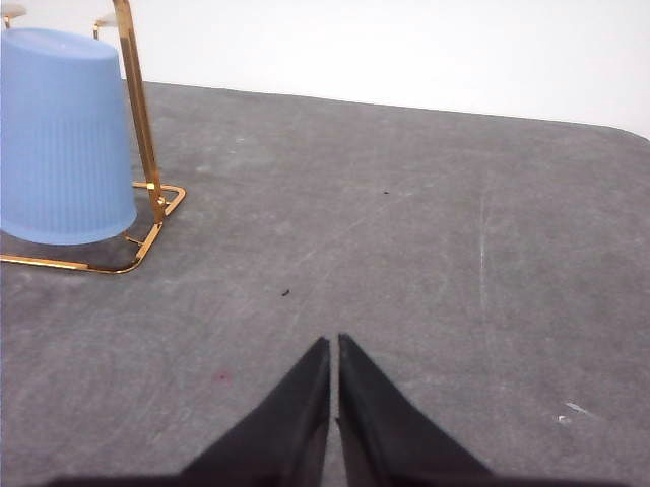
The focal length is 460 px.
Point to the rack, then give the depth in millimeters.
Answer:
(140, 122), 317 millimeters

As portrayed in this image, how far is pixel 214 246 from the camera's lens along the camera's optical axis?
0.36 meters

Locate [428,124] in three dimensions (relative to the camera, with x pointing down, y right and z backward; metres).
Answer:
(-0.164, 0.131, -0.638)

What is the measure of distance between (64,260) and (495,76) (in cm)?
58.9

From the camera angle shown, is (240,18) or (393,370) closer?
(393,370)

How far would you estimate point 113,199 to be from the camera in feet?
0.92

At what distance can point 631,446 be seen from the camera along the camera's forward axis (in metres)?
0.24

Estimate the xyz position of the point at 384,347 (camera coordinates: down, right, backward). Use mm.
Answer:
(65, 31, -281)

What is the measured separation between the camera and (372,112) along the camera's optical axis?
66.3cm

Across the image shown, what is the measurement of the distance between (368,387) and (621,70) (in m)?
0.72

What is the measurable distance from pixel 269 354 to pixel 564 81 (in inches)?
23.70

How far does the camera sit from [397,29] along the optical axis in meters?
0.64

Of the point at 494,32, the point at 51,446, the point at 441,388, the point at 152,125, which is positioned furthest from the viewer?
the point at 494,32

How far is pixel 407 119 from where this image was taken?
2.128ft

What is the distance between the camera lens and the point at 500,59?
64.4 cm

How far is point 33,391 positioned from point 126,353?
0.05 meters

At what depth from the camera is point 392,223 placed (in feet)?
1.33

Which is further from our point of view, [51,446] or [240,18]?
[240,18]
